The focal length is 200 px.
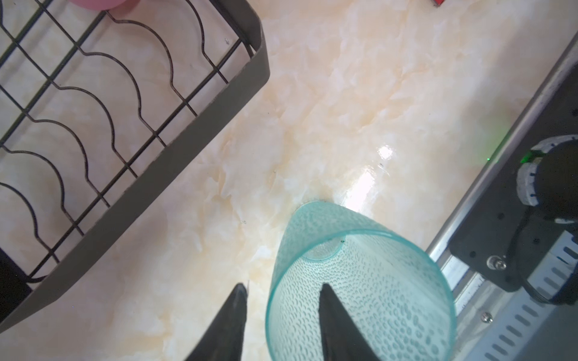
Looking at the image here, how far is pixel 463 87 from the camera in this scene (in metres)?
0.185

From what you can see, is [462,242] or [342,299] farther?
[462,242]

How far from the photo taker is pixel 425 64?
7.23 inches

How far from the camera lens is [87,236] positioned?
0.126 metres

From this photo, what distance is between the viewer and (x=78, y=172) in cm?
17.5

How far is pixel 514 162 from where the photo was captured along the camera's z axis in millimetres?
184

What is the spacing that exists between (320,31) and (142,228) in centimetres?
24.4

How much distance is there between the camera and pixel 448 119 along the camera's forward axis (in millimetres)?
188

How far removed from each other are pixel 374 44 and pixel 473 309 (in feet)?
0.845

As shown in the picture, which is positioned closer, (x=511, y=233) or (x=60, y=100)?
(x=60, y=100)

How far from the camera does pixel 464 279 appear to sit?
0.197 m

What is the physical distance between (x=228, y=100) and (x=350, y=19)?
13.8 centimetres

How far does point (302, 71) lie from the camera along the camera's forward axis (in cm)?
18.5

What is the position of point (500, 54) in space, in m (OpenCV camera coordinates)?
(0.197, -0.106, 0.182)

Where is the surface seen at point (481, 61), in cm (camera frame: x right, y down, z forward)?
(18.1, -10.1, 18.3)

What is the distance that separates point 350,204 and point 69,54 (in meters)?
0.263

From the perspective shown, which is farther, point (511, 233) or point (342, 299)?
point (511, 233)

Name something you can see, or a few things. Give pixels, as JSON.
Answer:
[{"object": "black wire dish rack", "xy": [203, 122]}, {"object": "teal tumbler", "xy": [390, 282]}]
